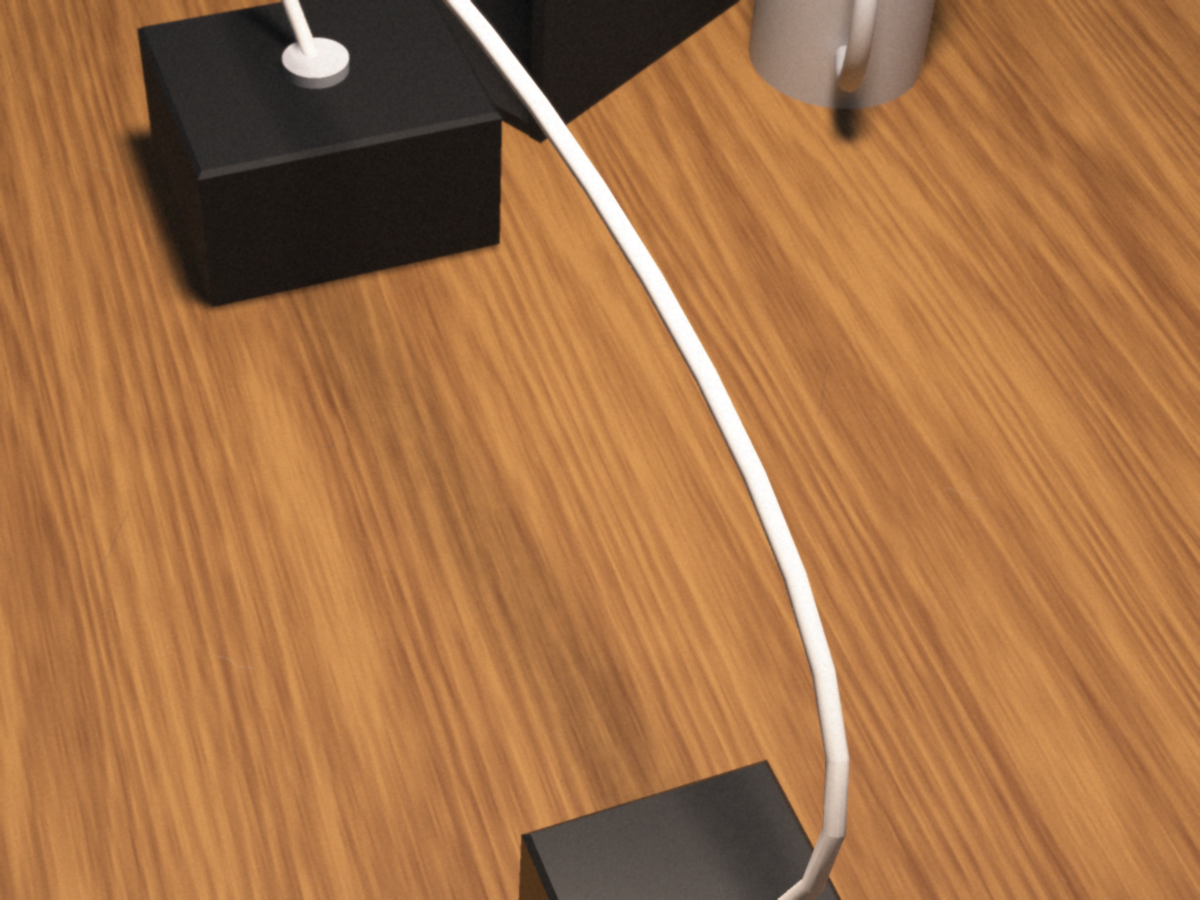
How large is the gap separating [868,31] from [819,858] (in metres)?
0.403

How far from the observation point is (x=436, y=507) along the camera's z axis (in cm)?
72.7

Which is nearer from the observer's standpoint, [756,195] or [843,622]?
[843,622]

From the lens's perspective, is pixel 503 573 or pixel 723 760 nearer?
pixel 723 760

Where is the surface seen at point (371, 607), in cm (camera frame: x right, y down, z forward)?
(-7.6, 5.2, 69.5)

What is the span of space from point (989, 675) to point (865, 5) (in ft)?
0.912

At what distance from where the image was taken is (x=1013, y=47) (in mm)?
930

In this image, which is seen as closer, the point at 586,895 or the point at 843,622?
the point at 586,895

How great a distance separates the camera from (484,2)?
923 millimetres

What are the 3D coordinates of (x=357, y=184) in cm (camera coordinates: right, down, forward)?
(-8.9, -9.8, 77.2)

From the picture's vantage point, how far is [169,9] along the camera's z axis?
0.919 m

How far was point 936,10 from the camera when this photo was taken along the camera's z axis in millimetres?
946

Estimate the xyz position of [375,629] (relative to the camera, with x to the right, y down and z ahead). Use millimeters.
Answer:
(-74, 59, 689)

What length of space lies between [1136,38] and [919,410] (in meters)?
0.269

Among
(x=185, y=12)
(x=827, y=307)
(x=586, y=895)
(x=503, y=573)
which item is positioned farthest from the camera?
(x=185, y=12)

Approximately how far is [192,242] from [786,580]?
36.3cm

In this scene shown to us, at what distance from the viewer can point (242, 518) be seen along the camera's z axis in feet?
2.359

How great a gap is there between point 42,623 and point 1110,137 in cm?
48.6

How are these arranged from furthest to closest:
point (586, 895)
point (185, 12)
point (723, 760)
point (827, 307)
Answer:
point (185, 12) > point (827, 307) > point (723, 760) > point (586, 895)

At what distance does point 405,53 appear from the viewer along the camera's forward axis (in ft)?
2.614

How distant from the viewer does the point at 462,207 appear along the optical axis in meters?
0.799

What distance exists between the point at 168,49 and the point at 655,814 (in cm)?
37.0

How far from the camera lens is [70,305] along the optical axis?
2.583ft
